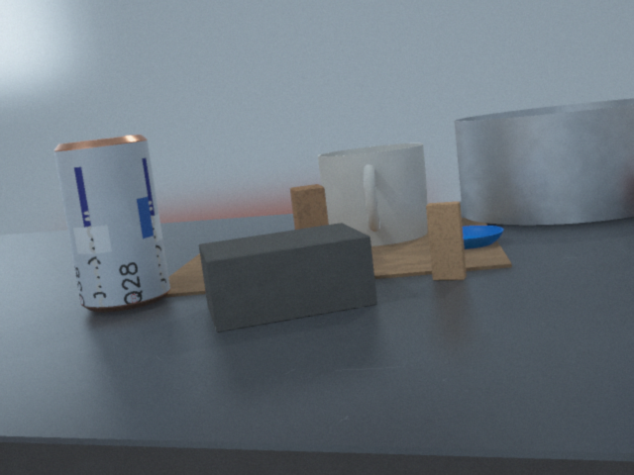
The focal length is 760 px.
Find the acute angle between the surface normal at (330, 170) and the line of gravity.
90°
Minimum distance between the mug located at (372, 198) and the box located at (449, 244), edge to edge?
10.8 cm
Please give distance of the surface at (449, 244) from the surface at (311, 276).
10.8 cm
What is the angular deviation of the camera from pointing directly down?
80°
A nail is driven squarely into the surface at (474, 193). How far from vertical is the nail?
90°
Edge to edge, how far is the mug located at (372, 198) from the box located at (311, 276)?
9.3 cm
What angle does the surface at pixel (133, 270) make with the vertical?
0°
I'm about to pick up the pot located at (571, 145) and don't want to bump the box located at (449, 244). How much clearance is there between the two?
18.1 cm
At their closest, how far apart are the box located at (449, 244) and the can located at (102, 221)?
19.5 cm
